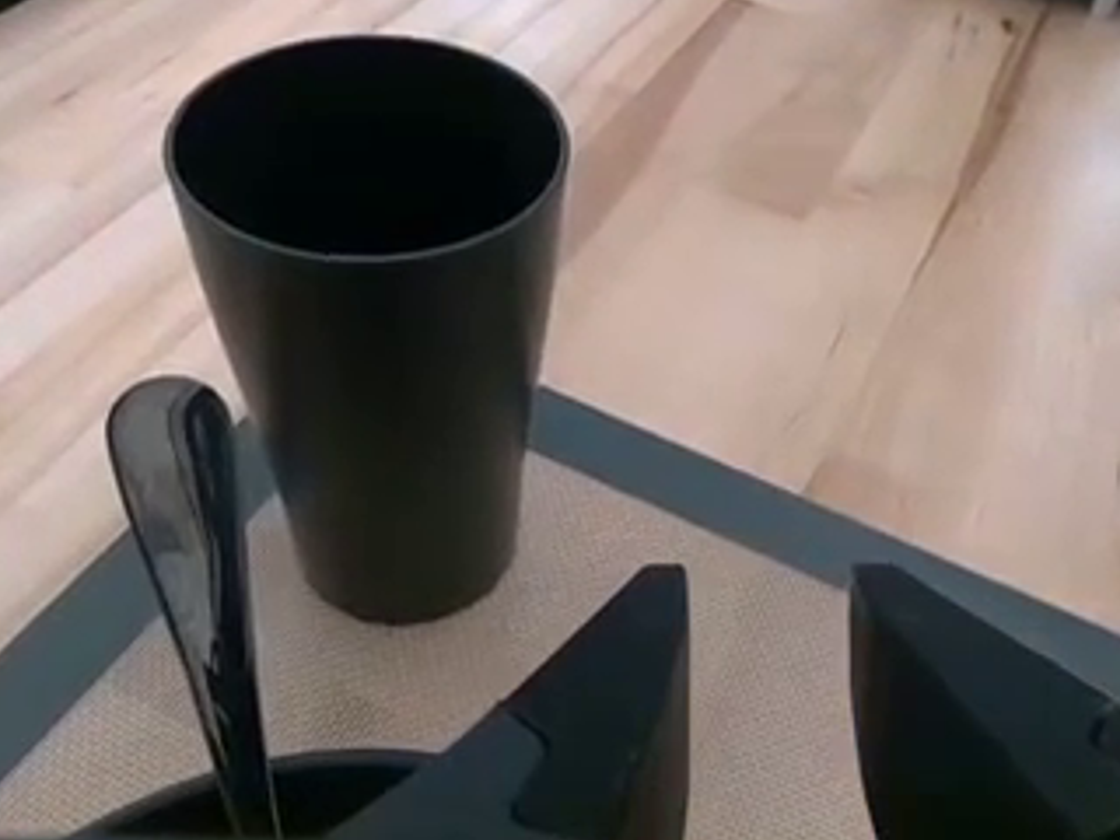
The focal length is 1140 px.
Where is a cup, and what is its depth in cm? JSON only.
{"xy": [376, 306], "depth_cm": 20.8}
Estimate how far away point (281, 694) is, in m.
0.28
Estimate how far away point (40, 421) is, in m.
0.33
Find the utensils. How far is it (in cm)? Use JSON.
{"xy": [201, 589], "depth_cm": 18.4}
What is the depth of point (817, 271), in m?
0.42
